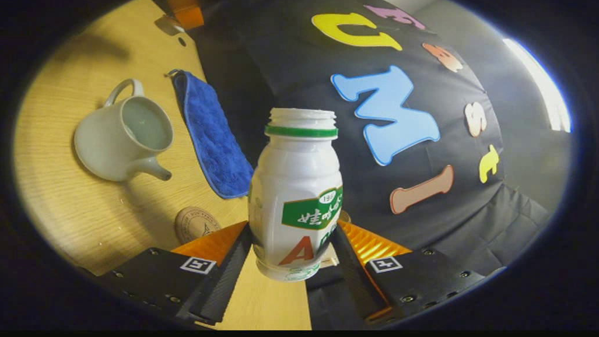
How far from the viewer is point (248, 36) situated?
0.527 metres

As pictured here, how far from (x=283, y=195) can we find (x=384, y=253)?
0.231 ft

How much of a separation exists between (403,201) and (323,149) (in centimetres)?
61.0

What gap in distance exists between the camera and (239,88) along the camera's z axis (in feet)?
1.913

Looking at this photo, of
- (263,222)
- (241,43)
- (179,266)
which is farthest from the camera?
(241,43)

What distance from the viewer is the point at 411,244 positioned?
0.603 metres

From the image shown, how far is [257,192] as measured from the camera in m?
0.107

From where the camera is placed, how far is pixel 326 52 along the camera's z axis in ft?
1.840

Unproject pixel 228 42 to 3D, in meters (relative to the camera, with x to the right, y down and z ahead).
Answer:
(-0.239, -0.532, 0.527)

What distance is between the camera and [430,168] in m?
0.568

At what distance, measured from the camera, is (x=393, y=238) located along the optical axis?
1.974ft

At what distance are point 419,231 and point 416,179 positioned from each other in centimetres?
23.7

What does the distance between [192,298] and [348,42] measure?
2.640 ft

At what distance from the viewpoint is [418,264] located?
71 mm

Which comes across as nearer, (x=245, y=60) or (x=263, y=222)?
(x=263, y=222)

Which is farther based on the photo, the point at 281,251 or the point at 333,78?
the point at 333,78

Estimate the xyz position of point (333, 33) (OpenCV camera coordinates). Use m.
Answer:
(0.150, -0.567, 0.544)

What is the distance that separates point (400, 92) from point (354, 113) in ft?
0.677

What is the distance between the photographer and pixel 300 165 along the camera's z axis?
9.8cm

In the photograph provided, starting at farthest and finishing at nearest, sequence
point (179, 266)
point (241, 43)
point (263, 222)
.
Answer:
point (241, 43)
point (263, 222)
point (179, 266)

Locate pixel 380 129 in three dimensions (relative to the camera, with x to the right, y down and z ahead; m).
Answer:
(0.263, -0.142, 0.567)

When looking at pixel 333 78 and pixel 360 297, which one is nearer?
pixel 360 297

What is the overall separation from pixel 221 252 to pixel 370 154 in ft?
1.841
